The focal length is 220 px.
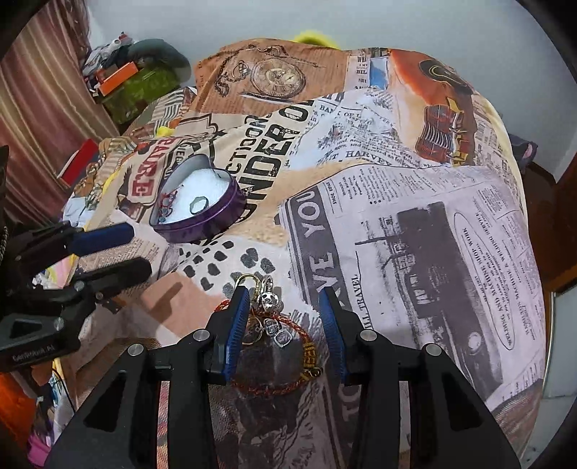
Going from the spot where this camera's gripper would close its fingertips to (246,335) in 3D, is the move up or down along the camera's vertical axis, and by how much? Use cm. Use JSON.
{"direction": "down", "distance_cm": 2.2}

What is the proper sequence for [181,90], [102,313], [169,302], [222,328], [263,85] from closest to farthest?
[222,328]
[169,302]
[102,313]
[263,85]
[181,90]

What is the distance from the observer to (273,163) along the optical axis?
0.24 m

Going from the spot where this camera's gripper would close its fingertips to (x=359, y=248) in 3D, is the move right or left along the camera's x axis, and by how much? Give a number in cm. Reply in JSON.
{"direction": "right", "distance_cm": 5.3}

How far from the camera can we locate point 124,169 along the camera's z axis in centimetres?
29.9

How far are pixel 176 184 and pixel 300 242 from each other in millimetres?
176

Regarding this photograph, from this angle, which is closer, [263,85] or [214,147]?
[214,147]

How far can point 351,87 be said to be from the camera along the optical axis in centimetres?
41.9

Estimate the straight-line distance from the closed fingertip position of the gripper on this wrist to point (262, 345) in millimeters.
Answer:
30

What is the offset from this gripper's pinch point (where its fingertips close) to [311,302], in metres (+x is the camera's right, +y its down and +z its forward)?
(0.018, 0.003, 0.004)

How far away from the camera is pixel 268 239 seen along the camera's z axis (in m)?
0.16

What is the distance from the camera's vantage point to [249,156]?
253mm

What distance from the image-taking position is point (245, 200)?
0.22 m

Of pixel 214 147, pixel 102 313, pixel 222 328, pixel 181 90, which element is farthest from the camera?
pixel 181 90

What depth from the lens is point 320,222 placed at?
6.21 inches

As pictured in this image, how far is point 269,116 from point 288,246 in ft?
0.71

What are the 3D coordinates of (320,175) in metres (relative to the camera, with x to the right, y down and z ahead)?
(0.036, -0.057, 0.195)

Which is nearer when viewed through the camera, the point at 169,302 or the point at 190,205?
the point at 169,302

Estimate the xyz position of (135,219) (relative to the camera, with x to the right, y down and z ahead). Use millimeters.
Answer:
(-201, -27, 259)

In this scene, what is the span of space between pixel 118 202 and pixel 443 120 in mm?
582

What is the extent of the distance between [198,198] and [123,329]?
0.14 m

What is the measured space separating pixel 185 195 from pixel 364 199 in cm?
18.3

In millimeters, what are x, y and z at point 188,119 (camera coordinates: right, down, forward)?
(-217, -276, 434)

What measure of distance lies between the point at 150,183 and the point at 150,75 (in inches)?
57.21

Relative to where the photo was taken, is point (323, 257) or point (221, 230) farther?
point (221, 230)

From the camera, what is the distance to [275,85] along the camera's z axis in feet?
1.37

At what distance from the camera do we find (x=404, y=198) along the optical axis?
0.16 m
